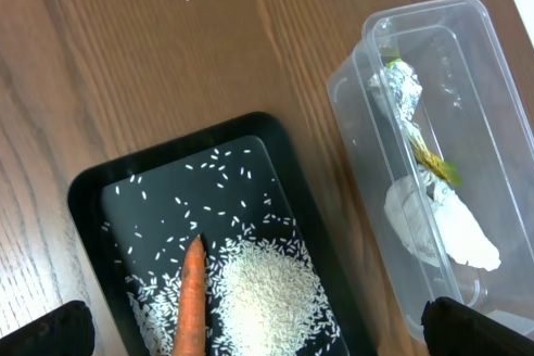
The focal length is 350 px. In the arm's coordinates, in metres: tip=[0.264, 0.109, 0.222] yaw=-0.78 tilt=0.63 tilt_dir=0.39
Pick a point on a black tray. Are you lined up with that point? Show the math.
Black tray: pixel (151, 216)
Where the gripper would land, going straight down: (184, 261)
Gap right in the picture ~ -0.029 m
Gap up in the picture ~ 0.038 m
Picture right, in the arm's axes = (cos(yaw), sin(yaw)) = (cos(-0.78), sin(-0.78)) = (0.711, -0.703)
Picture up, in the arm's axes = (-sin(yaw), cos(yaw)) = (0.703, 0.711)
Move = gap right * picture right + gap up * picture up = -0.029 * (0.711, -0.703) + 0.038 * (0.703, 0.711) = (0.006, 0.047) m
Goal = tip + move = (0.264, 0.109) + (0.006, 0.047) = (0.270, 0.156) m
Distance to move = sqrt(0.006**2 + 0.047**2) = 0.047 m
Lined up (within 0.02 m)? 0.047 >= 0.02, so no
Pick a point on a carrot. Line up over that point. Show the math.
Carrot: pixel (190, 341)
Where the gripper would land, going straight down: (184, 261)
Gap right in the picture ~ 0.006 m
Gap up in the picture ~ -0.064 m
Picture right, in the arm's axes = (cos(yaw), sin(yaw)) = (cos(-0.78), sin(-0.78)) = (0.711, -0.703)
Picture up, in the arm's axes = (-sin(yaw), cos(yaw)) = (0.703, 0.711)
Move = gap right * picture right + gap up * picture up = 0.006 * (0.711, -0.703) + (-0.064) * (0.703, 0.711) = (-0.041, -0.050) m
Goal = tip + move = (0.264, 0.109) + (-0.041, -0.050) = (0.223, 0.059) m
Distance to move = sqrt((-0.041)**2 + (-0.050)**2) = 0.065 m
Already lined up (within 0.02 m)? 0.065 >= 0.02, so no
